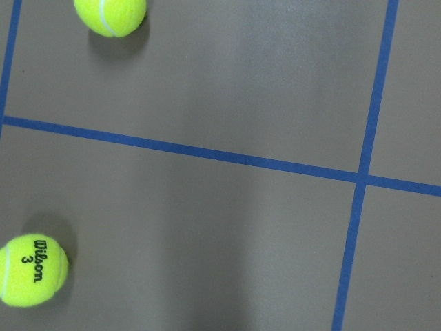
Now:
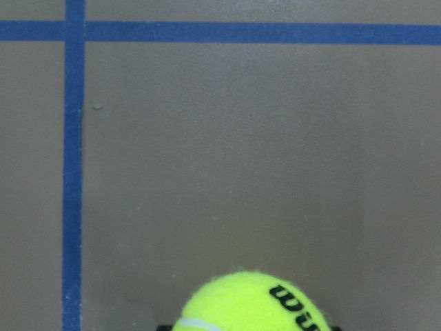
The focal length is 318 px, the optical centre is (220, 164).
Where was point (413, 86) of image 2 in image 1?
[144, 183]
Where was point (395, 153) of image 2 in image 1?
[134, 213]
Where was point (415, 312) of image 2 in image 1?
[138, 290]
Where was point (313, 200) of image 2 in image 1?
[96, 230]
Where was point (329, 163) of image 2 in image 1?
[105, 214]
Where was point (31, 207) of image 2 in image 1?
out of view
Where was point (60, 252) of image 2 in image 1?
out of view
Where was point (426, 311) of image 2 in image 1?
[144, 290]
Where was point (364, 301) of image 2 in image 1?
[115, 281]
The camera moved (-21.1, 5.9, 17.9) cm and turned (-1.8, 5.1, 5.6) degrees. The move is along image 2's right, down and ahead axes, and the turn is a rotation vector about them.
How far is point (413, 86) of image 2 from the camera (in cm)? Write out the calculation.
In image 1: (144, 183)
Lens distortion: small
With the camera's turn undone = (144, 183) rotated by (1.8, -5.1, -5.6) degrees = (115, 182)
Shift in x = 115 − 413 = -298 px
Pixels from centre = 115 − 220 = -105 px
Depth = (focal length × move right − pixels from centre × move ahead) / shift = (318 × (-21.1) − (-105) × 17.9) / (-298) = (-6709.8 − (-1879.5)) / (-298) = -4830.3 / (-298) = 16.2 cm
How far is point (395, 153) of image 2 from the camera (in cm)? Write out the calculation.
In image 1: (134, 213)
Lens distortion: small
With the camera's turn undone = (134, 213) rotated by (1.8, -5.1, -5.6) degrees = (108, 214)
Shift in x = 108 − 395 = -287 px
Pixels from centre = 108 − 220 = -112 px
Depth = (focal length × move right − pixels from centre × move ahead) / shift = (318 × (-21.1) − (-112) × 17.9) / (-287) = (-6709.8 − (-2004.8)) / (-287) = -4705 / (-287) = 16.4 cm
